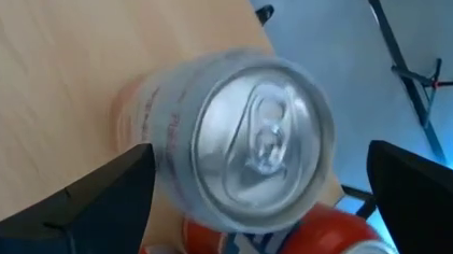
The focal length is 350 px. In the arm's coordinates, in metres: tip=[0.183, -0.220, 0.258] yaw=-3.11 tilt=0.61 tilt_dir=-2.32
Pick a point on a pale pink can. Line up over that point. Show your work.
Pale pink can: pixel (250, 154)
Where the gripper would land: (259, 162)
Offset right in the picture ≈ -0.006 m
Offset up in the picture ≈ 0.002 m
Picture right, in the arm's axes = (cos(yaw), sin(yaw)) = (cos(-3.11), sin(-3.11)) = (-1.000, -0.032)
Picture up, in the arm's axes = (-sin(yaw), cos(yaw)) = (0.032, -1.000)
Move = offset right × picture right + offset up × picture up = -0.006 × (-1.000, -0.032) + 0.002 × (0.032, -1.000) = (0.006, -0.002) m
Target = tip + move = (0.183, -0.220) + (0.006, -0.002) = (0.189, -0.222) m
Length of the move = √(0.006² + (-0.002)²) = 0.006 m
Already lined up (within 0.02 m)? 0.006 < 0.02, so yes
